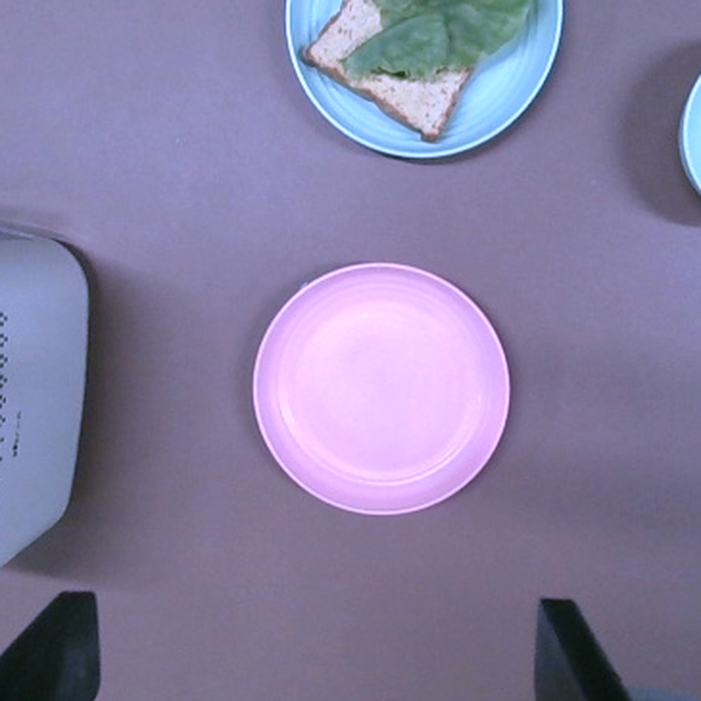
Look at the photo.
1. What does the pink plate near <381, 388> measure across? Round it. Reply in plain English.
The pink plate near <381, 388> has a width of 0.20 m.
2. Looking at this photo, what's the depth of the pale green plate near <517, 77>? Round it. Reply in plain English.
The pale green plate near <517, 77> lies at roughly 0.55 m from the camera.
